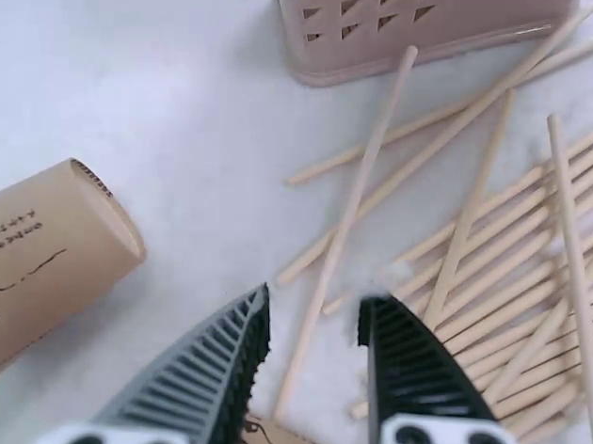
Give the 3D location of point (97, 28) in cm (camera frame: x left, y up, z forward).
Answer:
(10.2, 9.9, 21.7)

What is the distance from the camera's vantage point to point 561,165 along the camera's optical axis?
0.588ft

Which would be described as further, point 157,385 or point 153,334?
point 153,334

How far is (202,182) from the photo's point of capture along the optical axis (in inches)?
7.84

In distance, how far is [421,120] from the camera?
0.632 ft

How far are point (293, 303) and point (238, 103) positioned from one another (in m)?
0.097

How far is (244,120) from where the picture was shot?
0.666 ft

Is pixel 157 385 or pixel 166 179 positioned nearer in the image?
pixel 157 385

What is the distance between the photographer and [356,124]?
198 mm

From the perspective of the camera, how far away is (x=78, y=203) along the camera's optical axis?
0.494ft

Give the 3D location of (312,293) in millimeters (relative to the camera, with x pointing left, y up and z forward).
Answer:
(-7, -31, 186)

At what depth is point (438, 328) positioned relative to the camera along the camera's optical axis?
0.178 meters

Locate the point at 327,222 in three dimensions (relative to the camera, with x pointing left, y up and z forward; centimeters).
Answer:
(-1.4, 0.0, 19.2)

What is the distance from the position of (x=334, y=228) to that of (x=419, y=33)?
91mm

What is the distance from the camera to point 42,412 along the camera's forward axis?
7.34 inches

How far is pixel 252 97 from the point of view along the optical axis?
20.4cm

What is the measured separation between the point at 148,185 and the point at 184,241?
0.032 metres

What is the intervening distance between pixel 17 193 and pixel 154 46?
10.3 centimetres

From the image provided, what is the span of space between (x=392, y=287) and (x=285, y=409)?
67mm

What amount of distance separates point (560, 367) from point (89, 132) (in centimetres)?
23.2

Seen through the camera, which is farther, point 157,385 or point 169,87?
point 169,87
